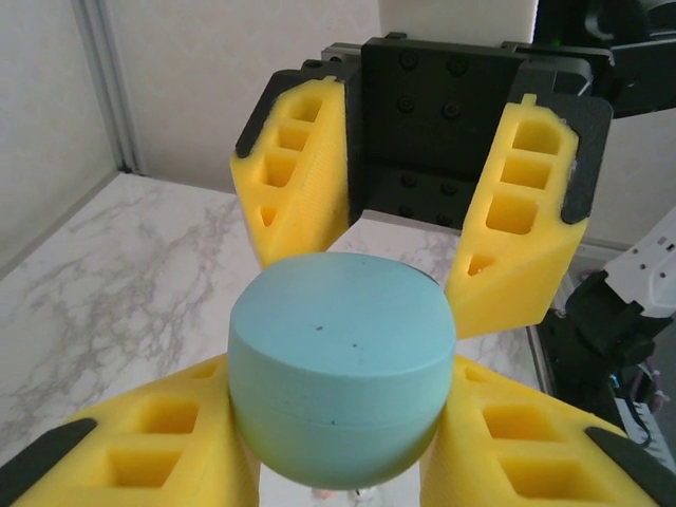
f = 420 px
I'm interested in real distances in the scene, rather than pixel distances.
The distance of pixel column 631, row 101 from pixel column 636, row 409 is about 452 millimetres.
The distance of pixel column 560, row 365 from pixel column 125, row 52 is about 805 millimetres.
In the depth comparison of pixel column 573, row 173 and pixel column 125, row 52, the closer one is pixel column 573, row 173.
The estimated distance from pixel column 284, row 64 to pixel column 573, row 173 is 641 millimetres.
